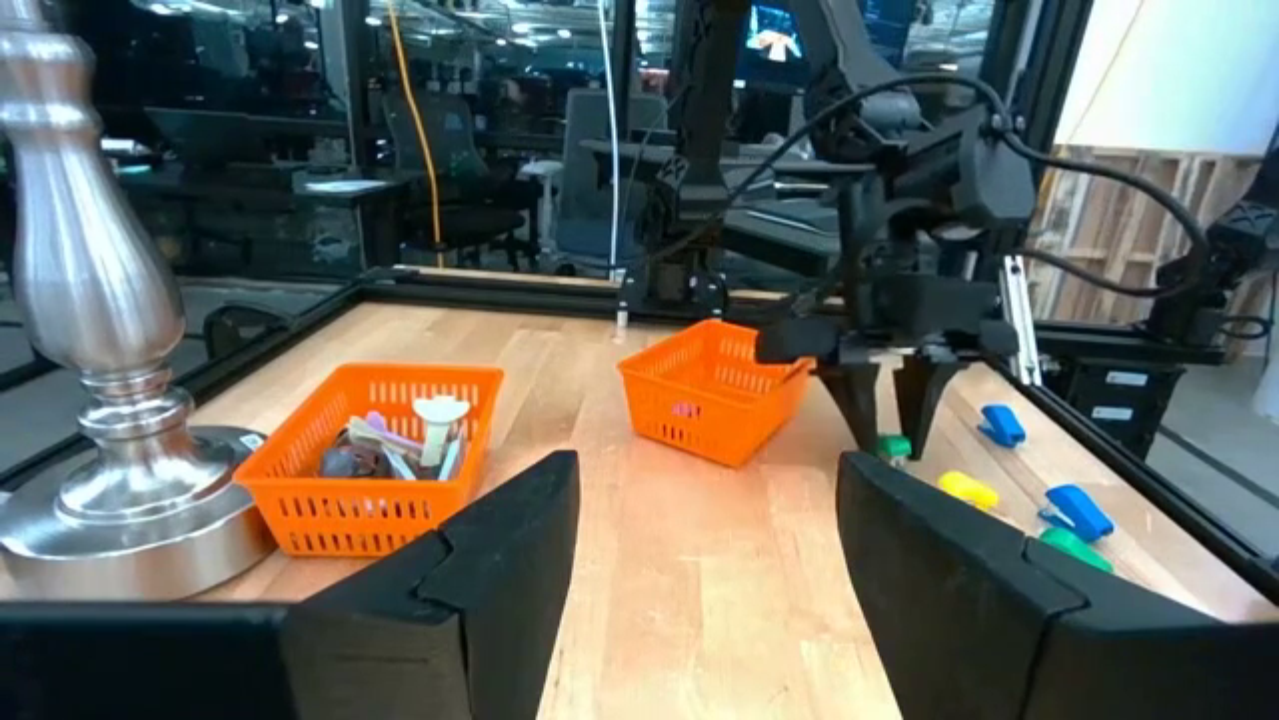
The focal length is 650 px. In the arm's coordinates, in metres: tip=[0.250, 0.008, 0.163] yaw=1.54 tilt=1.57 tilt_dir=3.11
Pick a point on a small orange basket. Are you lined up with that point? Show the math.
Small orange basket: at (334, 517)
Going straight down, the gripper lands: below the picture
Offset right in the picture ~ -0.160 m
Offset up in the picture ~ 0.188 m
Picture right, in the arm's axes = (cos(yaw), sin(yaw)) = (cos(1.54), sin(1.54)) = (0.031, 1.000)
Picture up, in the arm's axes = (-sin(yaw), cos(yaw)) = (-1.000, 0.031)
Move = offset right * picture right + offset up * picture up = -0.160 * (0.031, 1.000) + 0.188 * (-1.000, 0.031) = (-0.193, -0.154) m
Target = tip + move = (0.250, 0.008) + (-0.193, -0.154) = (0.057, -0.146) m
Distance to move = sqrt((-0.193)**2 + (-0.154)**2) = 0.247 m
Lined up (within 0.02 m)? 0.247 >= 0.02, so no
